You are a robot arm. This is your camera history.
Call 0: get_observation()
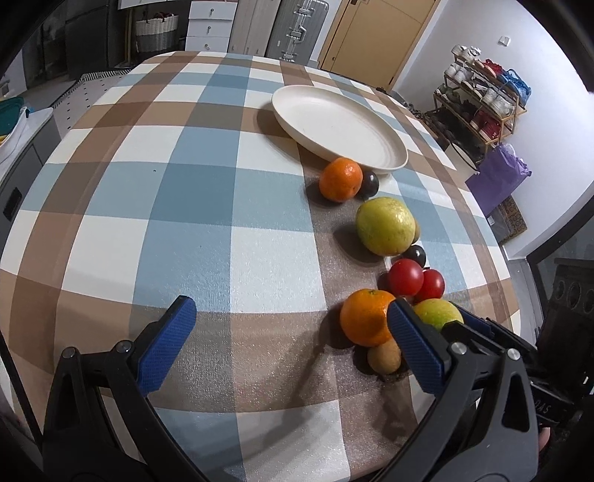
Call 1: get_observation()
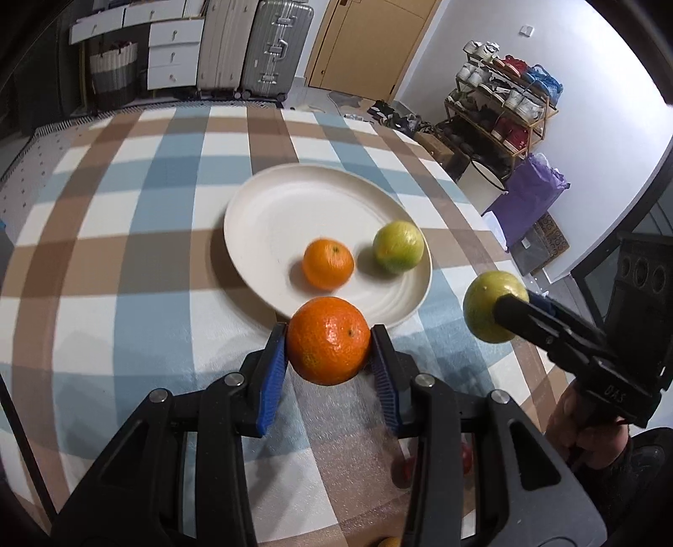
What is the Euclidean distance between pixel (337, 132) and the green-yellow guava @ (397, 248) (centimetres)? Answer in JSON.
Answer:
{"estimate_cm": 30}
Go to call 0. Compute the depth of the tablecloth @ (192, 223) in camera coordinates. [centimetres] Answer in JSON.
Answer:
{"estimate_cm": 16}
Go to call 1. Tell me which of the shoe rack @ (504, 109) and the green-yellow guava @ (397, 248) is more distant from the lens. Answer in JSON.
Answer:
{"estimate": "shoe rack"}
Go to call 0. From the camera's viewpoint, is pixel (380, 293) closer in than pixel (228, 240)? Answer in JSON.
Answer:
{"estimate": true}
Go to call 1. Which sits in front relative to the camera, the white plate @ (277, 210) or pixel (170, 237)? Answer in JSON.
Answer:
{"estimate": "pixel (170, 237)"}
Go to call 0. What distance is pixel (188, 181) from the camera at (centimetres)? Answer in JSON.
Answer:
{"estimate_cm": 18}
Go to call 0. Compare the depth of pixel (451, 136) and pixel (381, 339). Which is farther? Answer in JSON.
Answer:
{"estimate": "pixel (451, 136)"}
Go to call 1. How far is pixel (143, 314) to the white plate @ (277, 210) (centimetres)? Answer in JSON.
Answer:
{"estimate_cm": 16}
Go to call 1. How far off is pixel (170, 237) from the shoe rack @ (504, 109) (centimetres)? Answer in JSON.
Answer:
{"estimate_cm": 164}
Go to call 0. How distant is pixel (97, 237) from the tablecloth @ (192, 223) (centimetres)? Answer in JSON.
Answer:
{"estimate_cm": 8}
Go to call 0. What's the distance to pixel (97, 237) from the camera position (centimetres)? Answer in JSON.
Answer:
{"estimate_cm": 13}
